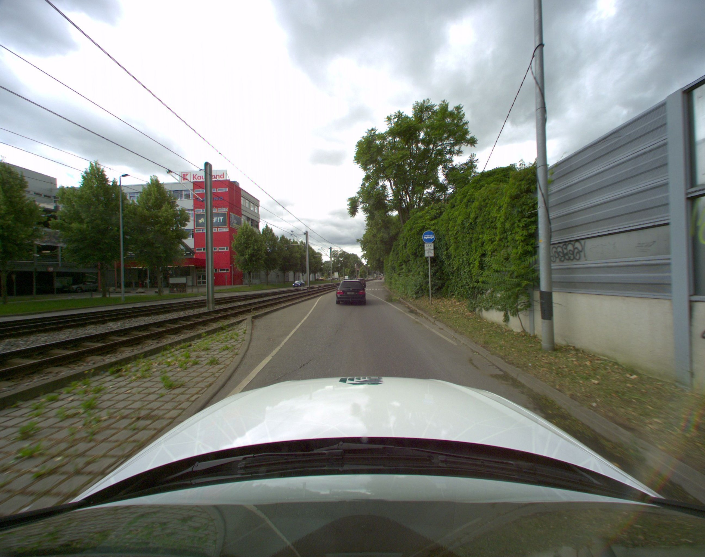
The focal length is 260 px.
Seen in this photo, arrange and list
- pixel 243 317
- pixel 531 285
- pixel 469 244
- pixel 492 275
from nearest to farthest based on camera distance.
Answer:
pixel 531 285 < pixel 492 275 < pixel 469 244 < pixel 243 317

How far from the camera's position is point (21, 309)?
17414mm

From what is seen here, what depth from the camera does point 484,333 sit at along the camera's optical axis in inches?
254

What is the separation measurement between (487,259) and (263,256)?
159 ft

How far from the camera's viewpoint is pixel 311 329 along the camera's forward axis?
788 cm

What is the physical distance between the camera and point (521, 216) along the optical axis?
589cm

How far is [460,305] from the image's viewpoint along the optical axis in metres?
10.9

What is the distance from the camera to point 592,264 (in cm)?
442

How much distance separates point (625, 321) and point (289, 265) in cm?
6795

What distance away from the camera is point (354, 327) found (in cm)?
825

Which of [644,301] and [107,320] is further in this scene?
[107,320]

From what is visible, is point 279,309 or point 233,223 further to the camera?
point 233,223

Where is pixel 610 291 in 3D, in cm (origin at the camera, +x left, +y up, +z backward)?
(-394, -23, -411)

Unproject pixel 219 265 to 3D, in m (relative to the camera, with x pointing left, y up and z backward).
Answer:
(29.33, 2.39, -56.01)

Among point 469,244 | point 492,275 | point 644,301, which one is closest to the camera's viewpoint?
point 644,301

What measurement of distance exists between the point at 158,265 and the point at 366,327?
30.9 metres

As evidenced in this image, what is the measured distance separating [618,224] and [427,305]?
28.4 feet

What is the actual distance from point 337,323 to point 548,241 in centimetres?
631

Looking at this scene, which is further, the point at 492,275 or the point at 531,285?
the point at 492,275

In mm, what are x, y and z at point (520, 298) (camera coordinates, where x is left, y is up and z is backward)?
(-3486, -459, -5637)

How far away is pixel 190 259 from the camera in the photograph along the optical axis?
51.3 m

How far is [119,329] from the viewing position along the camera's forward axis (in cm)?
810

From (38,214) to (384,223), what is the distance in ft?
104
